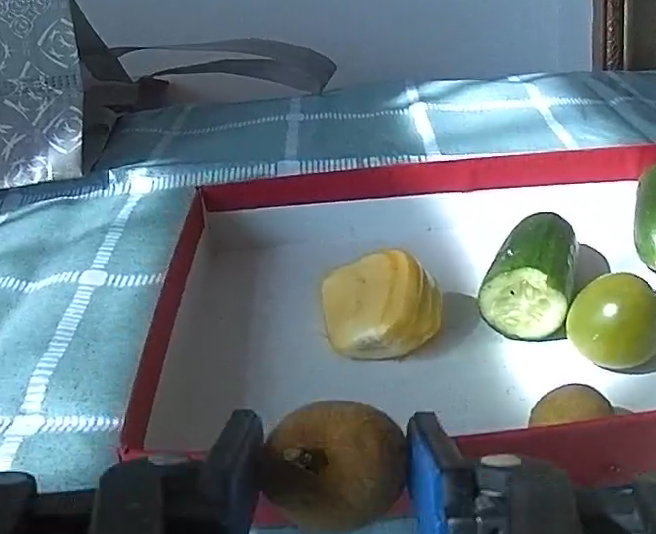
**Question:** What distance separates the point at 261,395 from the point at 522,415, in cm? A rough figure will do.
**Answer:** roughly 9 cm

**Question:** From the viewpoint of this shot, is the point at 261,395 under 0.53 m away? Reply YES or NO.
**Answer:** YES

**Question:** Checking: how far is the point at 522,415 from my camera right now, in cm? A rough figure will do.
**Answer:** roughly 24 cm

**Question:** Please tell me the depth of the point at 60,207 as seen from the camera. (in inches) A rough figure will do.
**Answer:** roughly 17 in

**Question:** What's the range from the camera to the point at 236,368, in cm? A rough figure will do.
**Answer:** roughly 28 cm

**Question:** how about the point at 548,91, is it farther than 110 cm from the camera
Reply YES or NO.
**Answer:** NO

